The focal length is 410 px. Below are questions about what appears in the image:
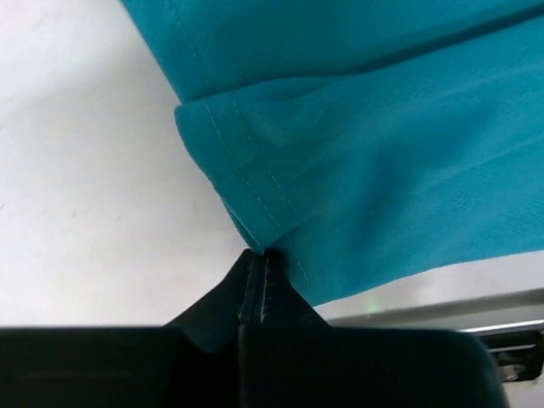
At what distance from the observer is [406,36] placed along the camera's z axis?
0.095 metres

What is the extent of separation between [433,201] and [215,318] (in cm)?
8.3

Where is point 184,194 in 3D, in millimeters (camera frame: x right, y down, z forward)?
(-32, -4, 148)

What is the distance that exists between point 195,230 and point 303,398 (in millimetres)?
140

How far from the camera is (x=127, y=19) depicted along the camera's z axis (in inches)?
3.85

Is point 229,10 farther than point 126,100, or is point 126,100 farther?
point 126,100

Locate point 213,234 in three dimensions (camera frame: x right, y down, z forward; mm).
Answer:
(-24, 13, 168)

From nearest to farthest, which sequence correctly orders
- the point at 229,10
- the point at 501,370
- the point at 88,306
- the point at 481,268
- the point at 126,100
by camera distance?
1. the point at 229,10
2. the point at 126,100
3. the point at 481,268
4. the point at 88,306
5. the point at 501,370

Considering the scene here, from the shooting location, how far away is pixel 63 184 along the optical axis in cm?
14.6

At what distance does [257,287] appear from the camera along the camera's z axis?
0.104 m

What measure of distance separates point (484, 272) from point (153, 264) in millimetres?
154

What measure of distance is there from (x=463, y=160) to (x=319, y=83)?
5.0 cm

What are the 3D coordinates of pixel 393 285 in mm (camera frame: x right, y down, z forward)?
(59, 40, 196)

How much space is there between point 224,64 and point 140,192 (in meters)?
0.065

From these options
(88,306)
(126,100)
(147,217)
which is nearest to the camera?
(126,100)

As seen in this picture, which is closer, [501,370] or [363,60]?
[363,60]

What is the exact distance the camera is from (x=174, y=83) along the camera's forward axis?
0.108m

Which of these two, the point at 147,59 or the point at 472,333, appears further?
the point at 472,333

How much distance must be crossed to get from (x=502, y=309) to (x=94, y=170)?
210 mm

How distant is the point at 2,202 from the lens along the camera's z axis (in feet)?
0.512

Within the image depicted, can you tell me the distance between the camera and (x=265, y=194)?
0.131 metres

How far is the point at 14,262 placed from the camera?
0.191m

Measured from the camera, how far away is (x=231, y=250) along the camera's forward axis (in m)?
0.177
